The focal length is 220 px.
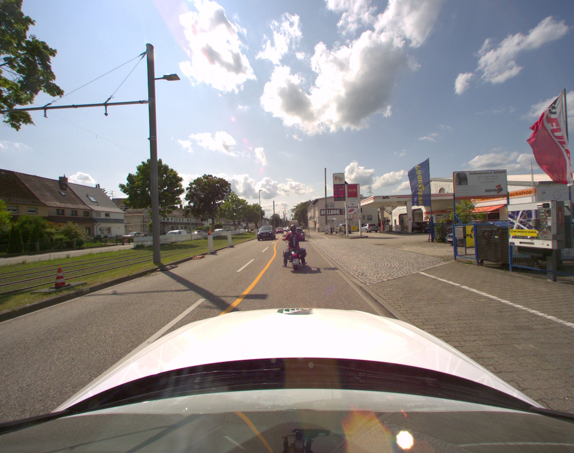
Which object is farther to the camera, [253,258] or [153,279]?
[253,258]

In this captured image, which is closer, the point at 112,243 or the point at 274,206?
the point at 112,243

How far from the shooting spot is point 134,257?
14.1 m

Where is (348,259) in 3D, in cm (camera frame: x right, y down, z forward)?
(263, 140, 929)

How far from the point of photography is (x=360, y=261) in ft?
28.8

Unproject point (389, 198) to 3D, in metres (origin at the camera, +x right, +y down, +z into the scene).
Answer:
(13.12, -3.53, 27.62)

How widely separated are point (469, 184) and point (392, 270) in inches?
175

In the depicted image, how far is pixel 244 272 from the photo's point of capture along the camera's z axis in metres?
7.48

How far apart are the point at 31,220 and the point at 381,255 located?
32.9m

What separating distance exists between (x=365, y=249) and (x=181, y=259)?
1003 cm

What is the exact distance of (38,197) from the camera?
3071 cm

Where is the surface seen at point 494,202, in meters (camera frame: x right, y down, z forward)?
(23.17, -2.63, 23.71)

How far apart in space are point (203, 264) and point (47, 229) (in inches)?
1030

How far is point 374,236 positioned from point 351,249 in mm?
13636

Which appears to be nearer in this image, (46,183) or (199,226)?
(46,183)

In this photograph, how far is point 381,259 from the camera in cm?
882

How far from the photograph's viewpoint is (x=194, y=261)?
1129cm

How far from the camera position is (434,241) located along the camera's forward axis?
50.8ft

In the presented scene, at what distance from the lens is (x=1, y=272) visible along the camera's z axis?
997 cm

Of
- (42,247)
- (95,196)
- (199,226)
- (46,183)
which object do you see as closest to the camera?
(42,247)

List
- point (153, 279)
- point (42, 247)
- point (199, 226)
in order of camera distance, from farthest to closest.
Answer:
point (199, 226)
point (42, 247)
point (153, 279)

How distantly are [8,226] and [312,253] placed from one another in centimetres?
3131

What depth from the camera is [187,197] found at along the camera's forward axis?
4005 centimetres
